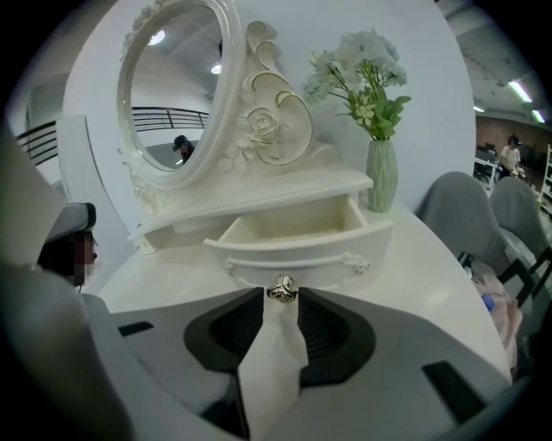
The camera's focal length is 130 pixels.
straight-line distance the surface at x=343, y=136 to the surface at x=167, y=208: 0.516 meters
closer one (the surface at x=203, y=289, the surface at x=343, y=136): the surface at x=203, y=289
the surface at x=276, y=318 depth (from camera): 0.118 meters
